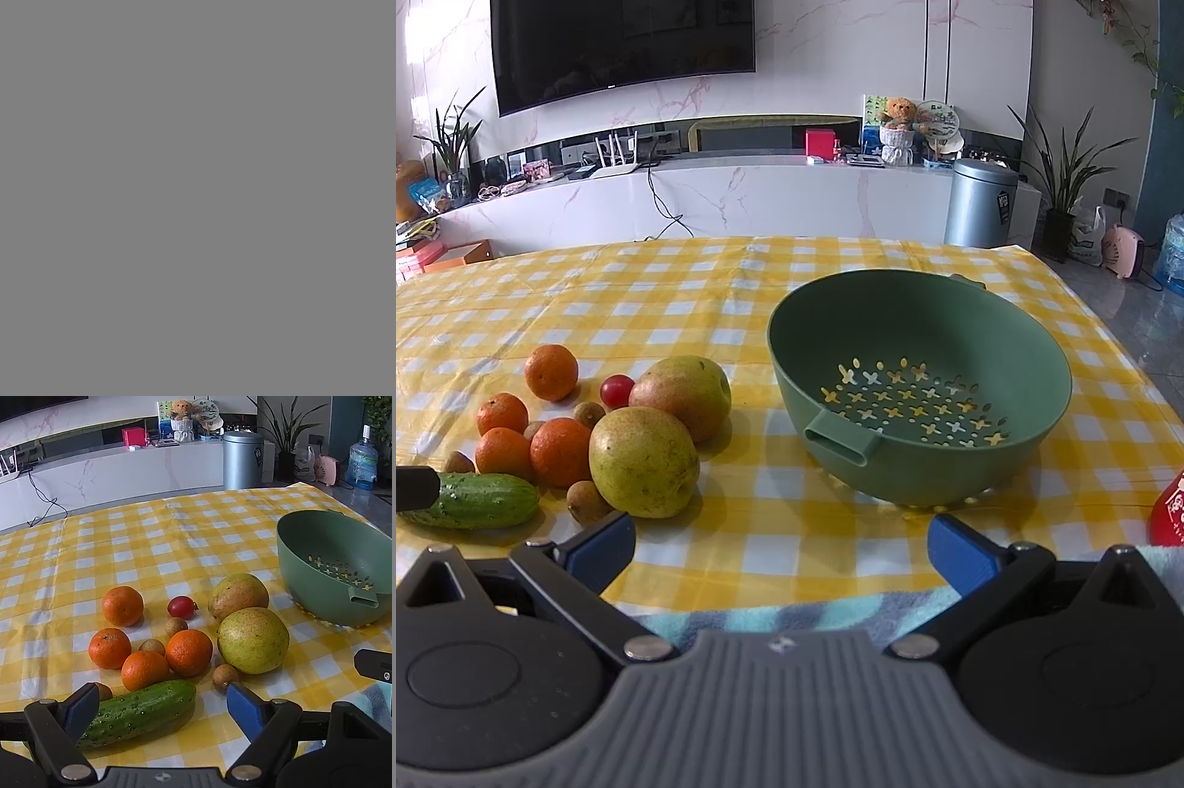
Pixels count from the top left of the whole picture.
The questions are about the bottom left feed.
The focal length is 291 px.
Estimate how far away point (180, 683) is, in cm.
24.5
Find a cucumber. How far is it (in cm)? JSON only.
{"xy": [140, 714], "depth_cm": 22.5}
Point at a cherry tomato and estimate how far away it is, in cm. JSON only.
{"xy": [181, 607], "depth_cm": 33.4}
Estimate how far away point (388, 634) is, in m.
0.290
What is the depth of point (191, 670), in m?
0.267
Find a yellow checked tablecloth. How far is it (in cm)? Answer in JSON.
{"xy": [13, 577], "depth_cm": 44.9}
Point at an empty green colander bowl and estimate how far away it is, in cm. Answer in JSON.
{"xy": [344, 565], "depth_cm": 38.9}
